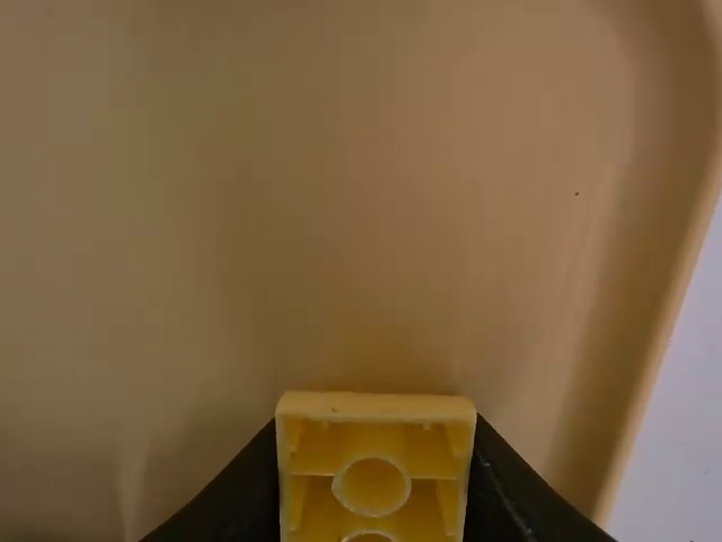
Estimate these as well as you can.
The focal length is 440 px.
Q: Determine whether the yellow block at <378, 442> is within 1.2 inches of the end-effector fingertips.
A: yes
